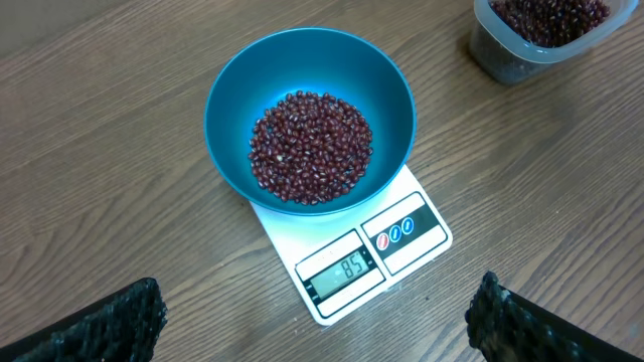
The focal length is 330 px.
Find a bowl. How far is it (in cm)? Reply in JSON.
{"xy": [316, 59], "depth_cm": 31.3}
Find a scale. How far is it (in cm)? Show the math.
Pixel: (349, 251)
Edge pixels: (286, 267), (422, 188)
Apparent size = sqrt((422 - 286)^2 + (267 - 188)^2) = 157 px
True size: about 15.3 cm
Distance = focal length * true size / apparent size = 330 * 15.3 / 157 = 32.2 cm
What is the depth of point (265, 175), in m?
0.303
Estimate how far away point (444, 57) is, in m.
0.404
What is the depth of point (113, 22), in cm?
42.7
